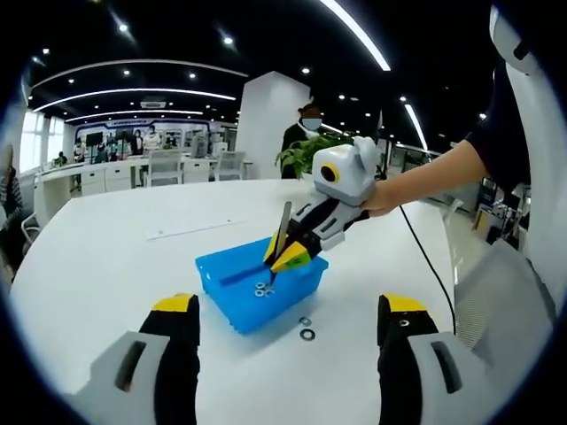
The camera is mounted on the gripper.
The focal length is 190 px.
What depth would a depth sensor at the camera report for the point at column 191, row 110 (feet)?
16 ft
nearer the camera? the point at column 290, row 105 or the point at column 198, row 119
The point at column 290, row 105
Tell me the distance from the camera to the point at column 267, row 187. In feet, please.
4 ft
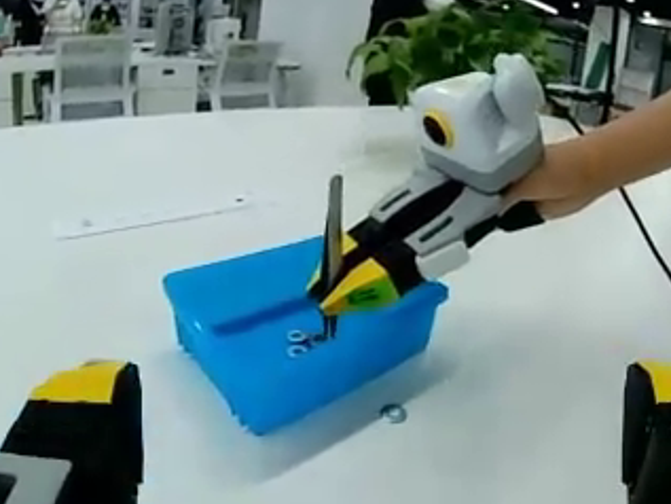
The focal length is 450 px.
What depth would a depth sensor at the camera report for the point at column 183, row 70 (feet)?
8 ft
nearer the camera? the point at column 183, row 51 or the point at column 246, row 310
The point at column 246, row 310
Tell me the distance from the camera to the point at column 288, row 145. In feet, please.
3 ft
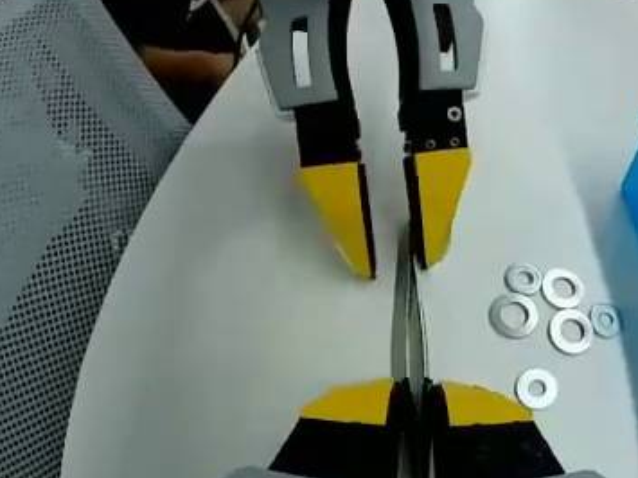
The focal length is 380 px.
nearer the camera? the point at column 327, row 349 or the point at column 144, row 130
The point at column 327, row 349
